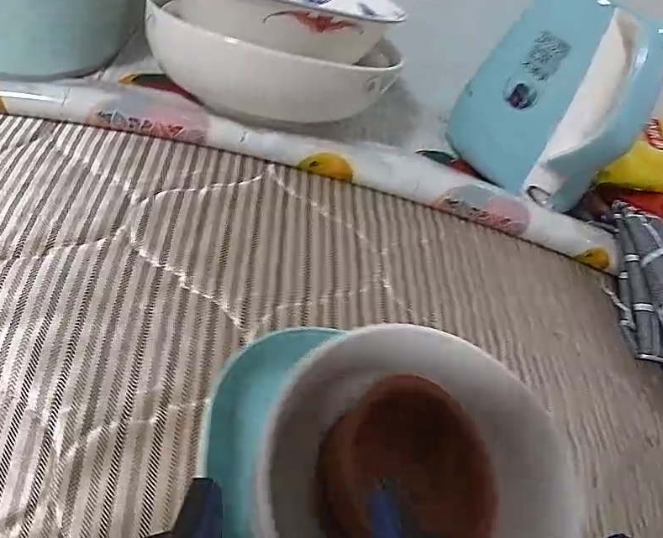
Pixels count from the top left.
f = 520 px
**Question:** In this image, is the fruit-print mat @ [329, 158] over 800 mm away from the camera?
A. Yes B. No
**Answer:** B.

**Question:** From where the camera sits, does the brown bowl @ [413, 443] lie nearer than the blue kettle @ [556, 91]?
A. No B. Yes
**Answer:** B.

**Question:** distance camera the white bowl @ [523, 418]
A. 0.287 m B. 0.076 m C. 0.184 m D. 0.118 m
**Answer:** C.

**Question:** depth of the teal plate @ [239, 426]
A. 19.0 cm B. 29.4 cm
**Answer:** A.

